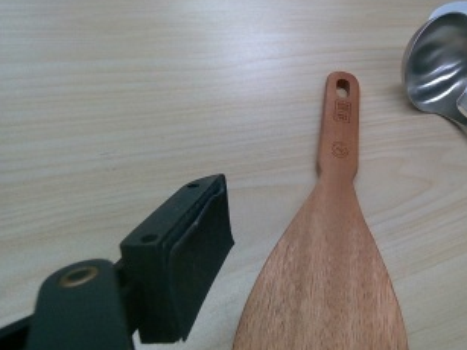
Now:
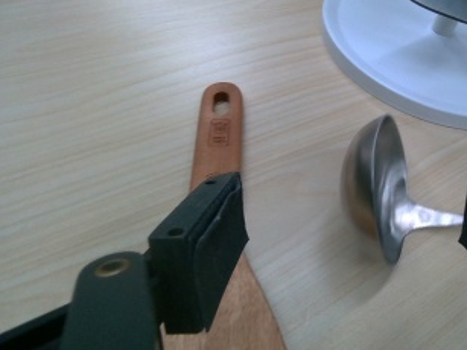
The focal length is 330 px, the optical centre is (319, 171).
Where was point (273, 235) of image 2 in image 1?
[379, 202]
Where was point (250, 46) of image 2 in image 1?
[363, 47]
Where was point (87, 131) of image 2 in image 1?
[234, 89]
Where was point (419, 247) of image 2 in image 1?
out of view
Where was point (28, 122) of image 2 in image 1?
[190, 73]
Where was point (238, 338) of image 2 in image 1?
[355, 273]
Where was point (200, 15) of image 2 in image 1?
[322, 14]
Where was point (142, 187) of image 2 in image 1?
[277, 142]
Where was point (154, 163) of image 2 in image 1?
[286, 125]
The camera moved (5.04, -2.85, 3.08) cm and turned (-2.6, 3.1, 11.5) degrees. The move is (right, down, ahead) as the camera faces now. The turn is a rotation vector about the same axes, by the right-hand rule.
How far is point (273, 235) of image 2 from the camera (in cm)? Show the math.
Same point in image 1: (379, 202)
Lens distortion: small
Corrected for the turn = (379, 202) rotated by (2.6, -3.1, -11.5) degrees = (364, 176)
Disparity in x = 364 − 273 = 91 px
Pixels from centre = 364 − 319 = 45 px
Depth = (focal length × move right − pixels from centre × move ahead) ÷ disparity = (330 × 5.04 − 45 × 3.08) ÷ 91 = (1663.2 − 138.6) ÷ 91 = 1524.6 ÷ 91 = 16.8 cm
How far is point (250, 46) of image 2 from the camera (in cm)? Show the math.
Same point in image 1: (363, 47)
Lens distortion: small
Corrected for the turn = (363, 47) rotated by (2.6, -3.1, -11.5) degrees = (318, 26)
Disparity in x = 318 − 250 = 68 px
Pixels from centre = 318 − 319 = -1 px
Depth = (focal length × move right − pixels from centre × move ahead) ÷ disparity = (330 × 5.04 − (-1) × 3.08) ÷ 68 = (1663.2 − (-3.08)) ÷ 68 = 1666.28 ÷ 68 = 24.5 cm
